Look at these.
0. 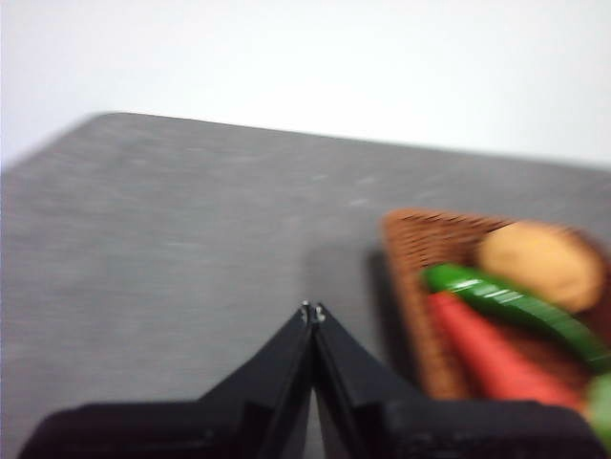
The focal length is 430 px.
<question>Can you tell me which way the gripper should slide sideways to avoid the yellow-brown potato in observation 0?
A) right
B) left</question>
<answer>B</answer>
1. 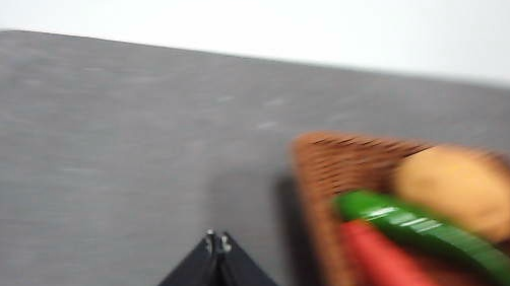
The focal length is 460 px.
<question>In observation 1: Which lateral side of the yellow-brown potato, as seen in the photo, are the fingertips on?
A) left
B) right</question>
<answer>A</answer>
